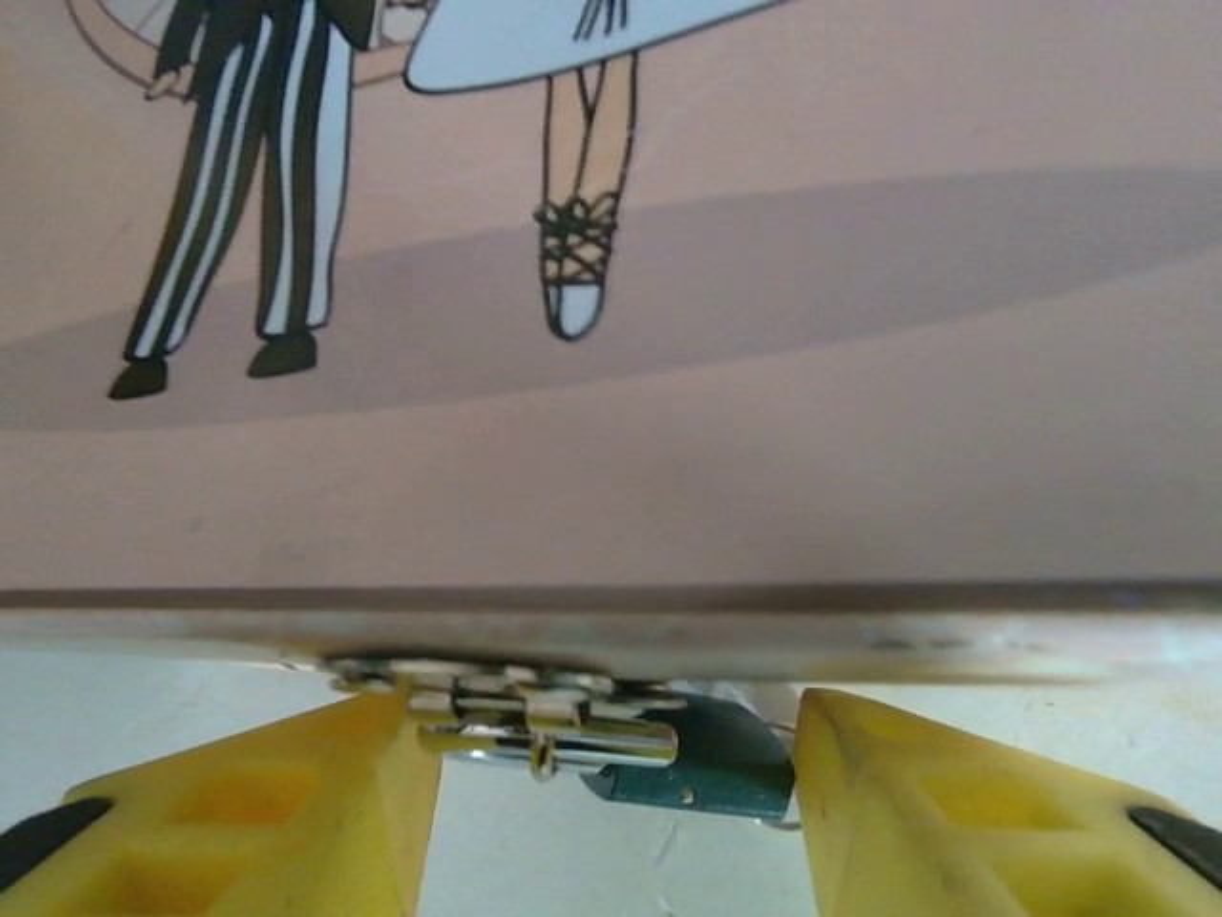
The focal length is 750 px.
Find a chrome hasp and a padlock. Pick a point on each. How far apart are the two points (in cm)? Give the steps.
Chrome hasp: pixel (543, 726), depth ~ 8.2 cm
Padlock: pixel (711, 770), depth ~ 9.4 cm
Offset across the image ~ 2.2 cm
Depth offset = 9.4 - 8.2 = 1.2 cm
Straight-line distance = sqrt(offset across the image**2 + depth offset**2) = sqrt(2.2**2 + 1.2**2) = 2.5 cm
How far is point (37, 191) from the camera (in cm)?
7.7
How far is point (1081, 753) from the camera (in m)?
0.103
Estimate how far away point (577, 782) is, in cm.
12.5
